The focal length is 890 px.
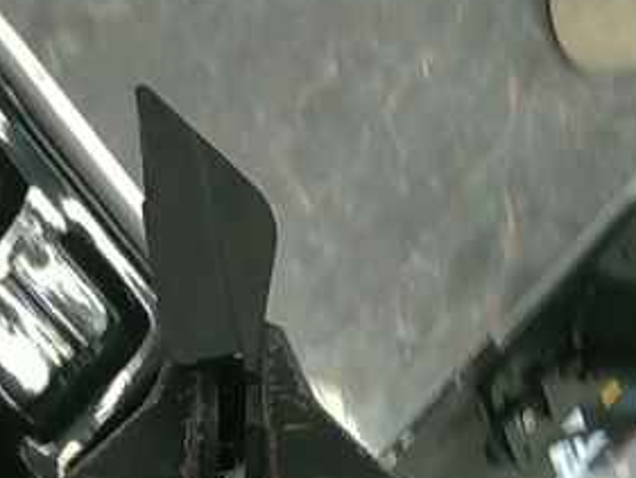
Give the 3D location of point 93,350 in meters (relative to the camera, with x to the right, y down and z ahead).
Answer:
(-0.071, 0.035, 0.278)

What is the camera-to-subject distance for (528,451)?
51.7 cm

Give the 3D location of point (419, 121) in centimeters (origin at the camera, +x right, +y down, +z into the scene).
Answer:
(5.1, -5.9, 45.3)

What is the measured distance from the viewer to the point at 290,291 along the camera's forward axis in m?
0.40

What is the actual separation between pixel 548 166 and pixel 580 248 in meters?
0.06

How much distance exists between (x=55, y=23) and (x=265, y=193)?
4.65 inches

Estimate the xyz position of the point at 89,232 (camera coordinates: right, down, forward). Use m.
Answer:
(-0.071, -0.002, 0.270)

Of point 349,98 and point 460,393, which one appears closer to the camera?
point 349,98

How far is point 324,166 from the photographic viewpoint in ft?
1.35

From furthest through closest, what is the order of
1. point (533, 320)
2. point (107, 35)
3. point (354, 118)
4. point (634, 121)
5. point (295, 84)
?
point (634, 121)
point (533, 320)
point (354, 118)
point (295, 84)
point (107, 35)

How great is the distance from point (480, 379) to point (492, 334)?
26 mm

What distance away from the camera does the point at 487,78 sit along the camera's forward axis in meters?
0.49

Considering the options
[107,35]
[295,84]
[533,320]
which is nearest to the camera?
[107,35]

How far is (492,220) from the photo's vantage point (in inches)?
19.57

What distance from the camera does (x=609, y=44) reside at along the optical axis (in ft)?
1.66

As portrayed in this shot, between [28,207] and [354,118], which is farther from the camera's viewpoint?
[354,118]

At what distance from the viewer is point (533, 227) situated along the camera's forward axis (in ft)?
1.71

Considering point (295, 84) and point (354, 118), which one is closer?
point (295, 84)

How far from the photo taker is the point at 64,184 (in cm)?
26.2

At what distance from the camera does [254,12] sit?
377 mm

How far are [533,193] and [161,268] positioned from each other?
16.82 inches

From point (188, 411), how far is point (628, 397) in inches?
20.88

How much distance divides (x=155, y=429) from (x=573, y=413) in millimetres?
487
